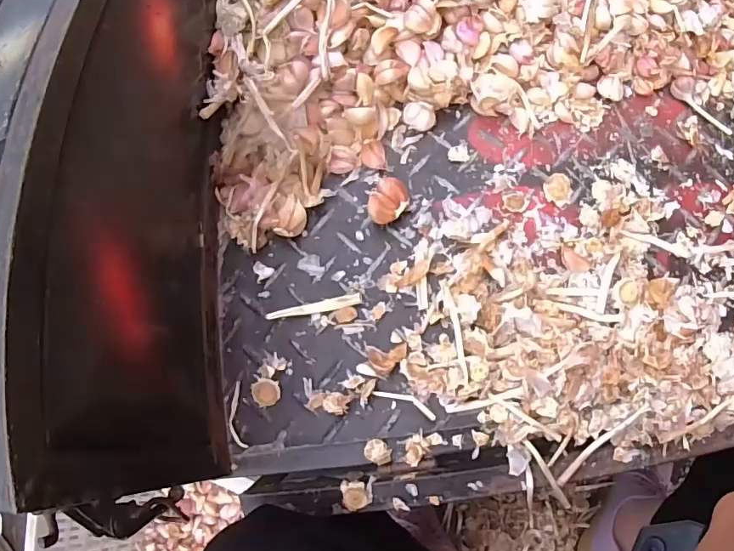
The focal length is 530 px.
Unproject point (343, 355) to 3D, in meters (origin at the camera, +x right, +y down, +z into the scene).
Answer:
(-0.019, 0.060, 0.399)

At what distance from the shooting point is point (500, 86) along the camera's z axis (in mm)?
414

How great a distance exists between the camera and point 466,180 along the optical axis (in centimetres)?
42.8

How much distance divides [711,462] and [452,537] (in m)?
0.365

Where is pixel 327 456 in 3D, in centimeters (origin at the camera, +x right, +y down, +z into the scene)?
(-3.4, 13.3, 37.9)

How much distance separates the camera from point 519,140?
43.0 cm

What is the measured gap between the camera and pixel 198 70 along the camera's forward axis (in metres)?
0.424

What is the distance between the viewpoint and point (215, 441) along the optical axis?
1.222 feet

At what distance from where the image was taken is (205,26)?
429mm

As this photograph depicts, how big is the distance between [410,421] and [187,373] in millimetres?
169

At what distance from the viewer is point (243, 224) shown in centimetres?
42.4

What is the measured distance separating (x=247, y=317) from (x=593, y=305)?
0.903 ft

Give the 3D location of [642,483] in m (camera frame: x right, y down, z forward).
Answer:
(0.348, 0.269, 0.570)

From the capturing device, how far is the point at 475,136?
0.439 m

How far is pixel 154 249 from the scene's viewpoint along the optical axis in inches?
13.95
